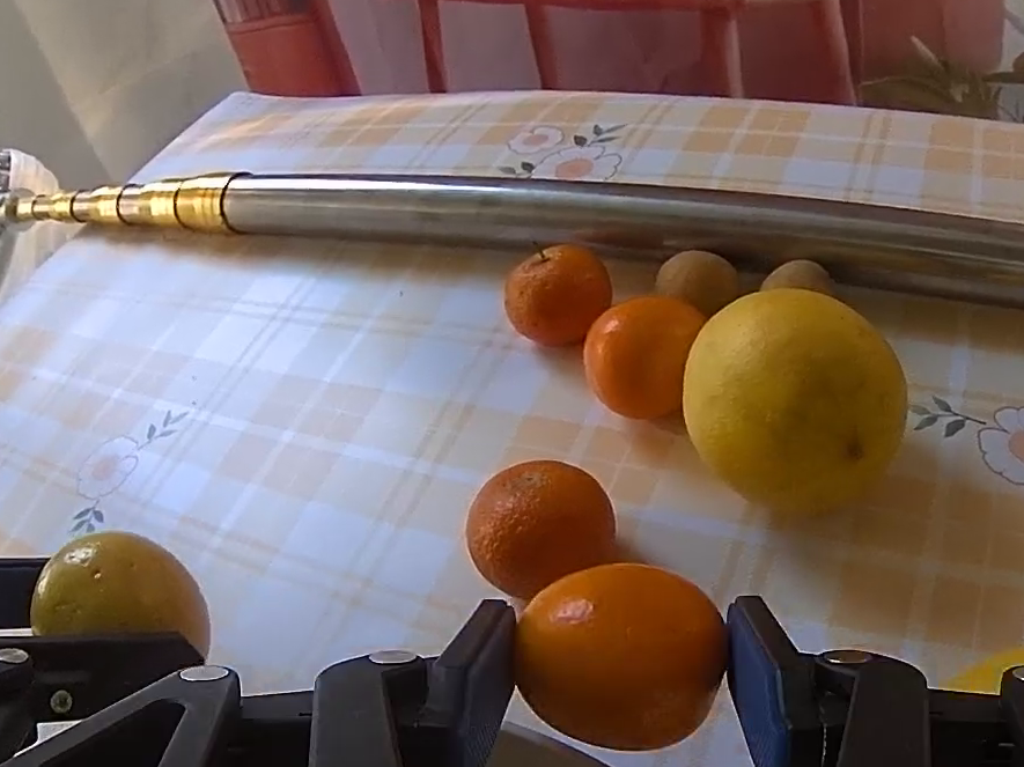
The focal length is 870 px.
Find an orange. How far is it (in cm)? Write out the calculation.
Position in the image: (621, 656)
Endpoints: (621, 562), (621, 750)
Size in the image = 750 − 562 = 188 px
True size ≈ 2.9 cm
Distance = focal length × true size ÷ size in the image = 870 × 2.9 ÷ 188 = 13.4 cm
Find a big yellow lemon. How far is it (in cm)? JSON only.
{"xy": [795, 398], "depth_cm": 19.1}
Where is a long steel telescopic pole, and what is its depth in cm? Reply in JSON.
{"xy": [778, 228], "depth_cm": 27.0}
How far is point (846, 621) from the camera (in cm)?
20.1
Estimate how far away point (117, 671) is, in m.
0.154
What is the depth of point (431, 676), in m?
0.103
